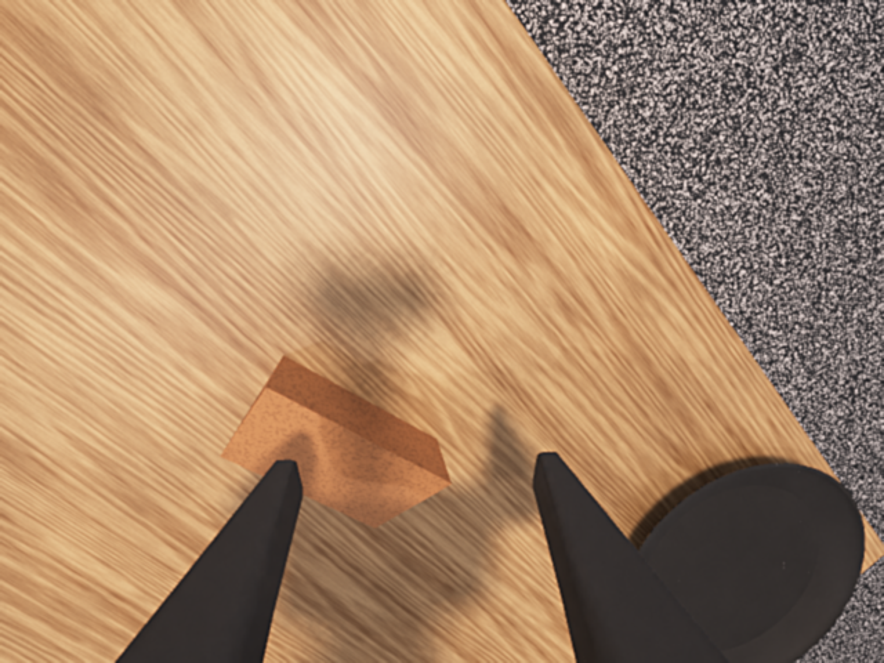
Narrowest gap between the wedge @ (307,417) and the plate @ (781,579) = 109 millimetres
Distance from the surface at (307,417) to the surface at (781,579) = 264 millimetres
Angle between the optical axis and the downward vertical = 17 degrees
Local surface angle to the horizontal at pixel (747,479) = 25 degrees
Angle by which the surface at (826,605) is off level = 31 degrees
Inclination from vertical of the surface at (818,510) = 68 degrees
